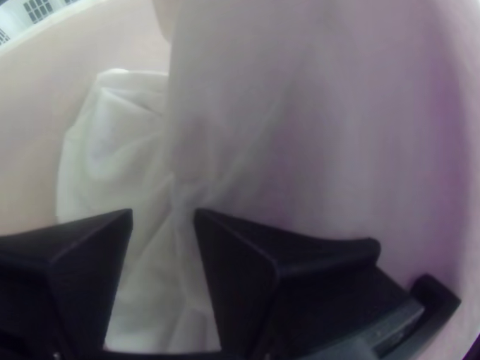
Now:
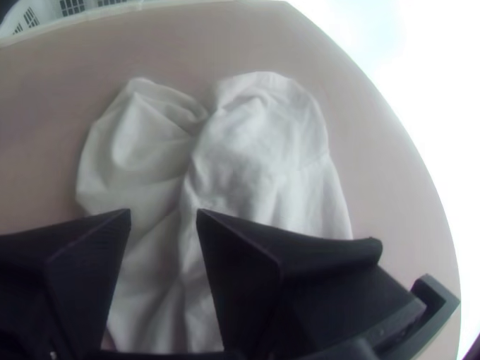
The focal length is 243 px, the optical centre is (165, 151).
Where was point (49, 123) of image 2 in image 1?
[22, 143]
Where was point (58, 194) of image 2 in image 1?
[41, 221]
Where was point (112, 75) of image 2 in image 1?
[80, 74]
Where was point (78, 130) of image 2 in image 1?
[51, 144]
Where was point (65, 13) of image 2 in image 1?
[35, 22]
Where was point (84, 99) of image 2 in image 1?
[53, 109]
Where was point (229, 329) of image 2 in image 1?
on the gripper
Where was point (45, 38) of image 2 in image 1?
[12, 54]
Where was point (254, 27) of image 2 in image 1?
out of view
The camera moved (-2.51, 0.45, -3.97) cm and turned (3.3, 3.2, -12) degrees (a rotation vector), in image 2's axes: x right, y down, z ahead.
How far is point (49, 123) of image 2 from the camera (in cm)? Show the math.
Match in image 1: (22, 143)
Lens distortion: too large to triangulate
Depth by eye ~ 25.9 cm
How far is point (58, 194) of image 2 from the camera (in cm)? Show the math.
Match in image 1: (41, 221)
Lens distortion: too large to triangulate
Depth by eye ~ 21.2 cm
